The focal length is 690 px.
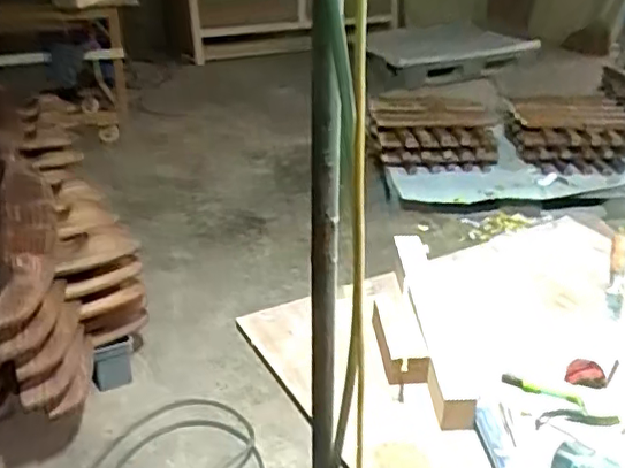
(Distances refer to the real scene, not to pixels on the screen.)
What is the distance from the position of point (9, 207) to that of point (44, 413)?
23.70 inches

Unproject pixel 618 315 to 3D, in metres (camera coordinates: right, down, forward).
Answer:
(0.492, 0.131, 1.091)

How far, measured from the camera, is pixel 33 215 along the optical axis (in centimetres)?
204.7

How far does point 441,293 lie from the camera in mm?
1214

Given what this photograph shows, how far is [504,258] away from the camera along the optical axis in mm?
1247

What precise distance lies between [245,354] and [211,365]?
120mm

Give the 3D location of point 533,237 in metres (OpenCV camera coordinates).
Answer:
(0.425, 0.007, 1.315)

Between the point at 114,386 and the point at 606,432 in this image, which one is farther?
the point at 114,386

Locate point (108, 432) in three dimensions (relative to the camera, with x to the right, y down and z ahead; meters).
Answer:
(-0.595, 0.583, 2.059)

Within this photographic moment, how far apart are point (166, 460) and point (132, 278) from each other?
531mm

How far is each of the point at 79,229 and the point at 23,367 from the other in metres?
0.462

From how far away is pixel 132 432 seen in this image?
2053 mm

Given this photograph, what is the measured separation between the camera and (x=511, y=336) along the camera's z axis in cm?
115.5

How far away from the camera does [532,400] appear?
0.900m

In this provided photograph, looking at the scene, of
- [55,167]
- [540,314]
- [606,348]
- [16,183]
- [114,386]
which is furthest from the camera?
[55,167]

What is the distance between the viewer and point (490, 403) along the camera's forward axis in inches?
35.27

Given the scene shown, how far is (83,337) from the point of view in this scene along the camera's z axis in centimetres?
210.0

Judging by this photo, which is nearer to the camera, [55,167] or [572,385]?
[572,385]

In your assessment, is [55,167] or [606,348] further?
[55,167]

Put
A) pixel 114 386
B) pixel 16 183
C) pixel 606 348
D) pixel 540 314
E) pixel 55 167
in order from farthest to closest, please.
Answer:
pixel 55 167, pixel 16 183, pixel 114 386, pixel 540 314, pixel 606 348

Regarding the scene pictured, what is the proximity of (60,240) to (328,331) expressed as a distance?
1432mm

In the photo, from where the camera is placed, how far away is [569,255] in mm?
1232

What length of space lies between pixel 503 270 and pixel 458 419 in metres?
0.444
